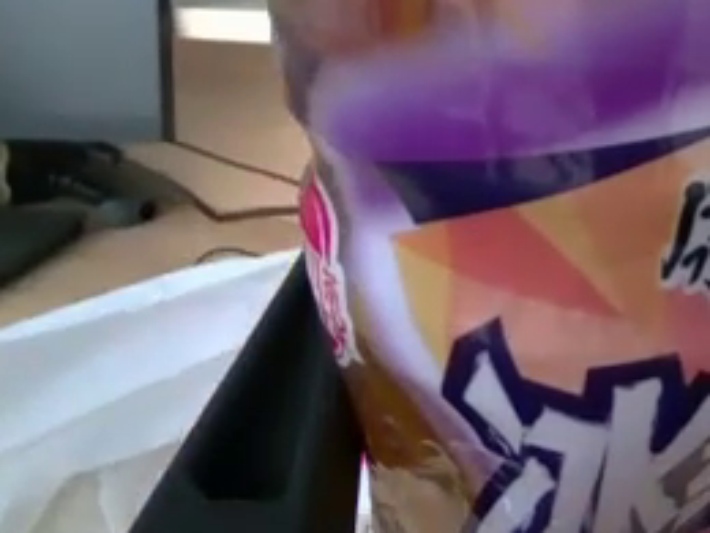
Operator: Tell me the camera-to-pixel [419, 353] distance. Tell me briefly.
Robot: It's 3.0 inches away.
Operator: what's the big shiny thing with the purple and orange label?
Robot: a bottled drink
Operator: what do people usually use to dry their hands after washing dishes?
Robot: a kitchen towel
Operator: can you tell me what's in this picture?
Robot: a close-up of a drink bottle with a purple and orange label, with a white bag-like item, a black part and some cables on a desk behind it.
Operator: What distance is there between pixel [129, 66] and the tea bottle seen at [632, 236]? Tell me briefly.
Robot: That's roughly 21.1 inches.
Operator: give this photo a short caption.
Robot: colorful drink bottle up close at a desk
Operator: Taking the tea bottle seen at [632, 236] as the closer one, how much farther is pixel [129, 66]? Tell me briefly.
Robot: Around 19.7 inches deeper.
